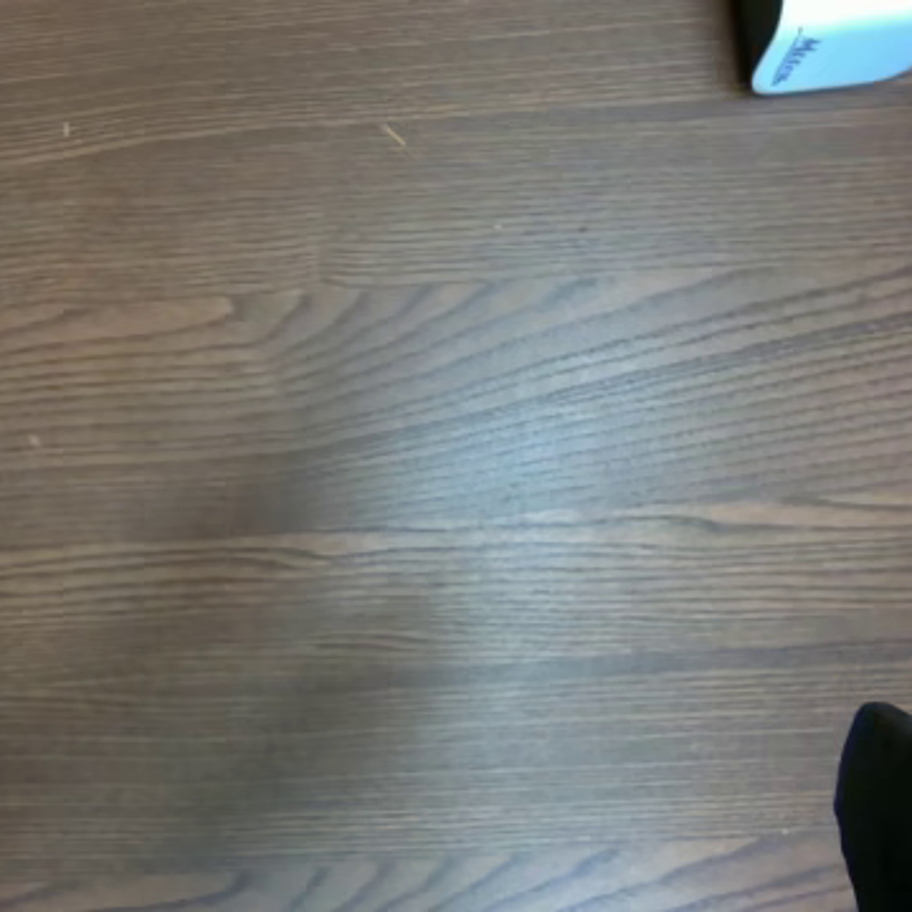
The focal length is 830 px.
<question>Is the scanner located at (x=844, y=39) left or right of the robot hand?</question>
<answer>Right.</answer>
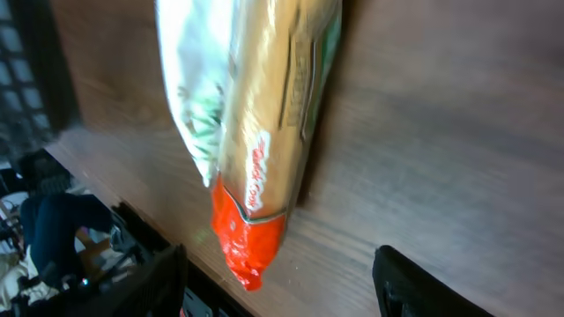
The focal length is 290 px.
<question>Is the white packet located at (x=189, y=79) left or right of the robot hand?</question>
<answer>Left.</answer>
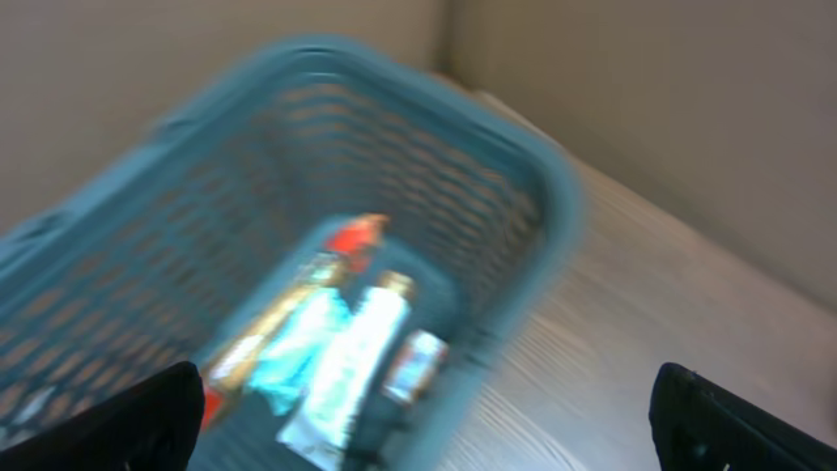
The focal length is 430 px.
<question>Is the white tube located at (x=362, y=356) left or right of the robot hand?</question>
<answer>Left.</answer>
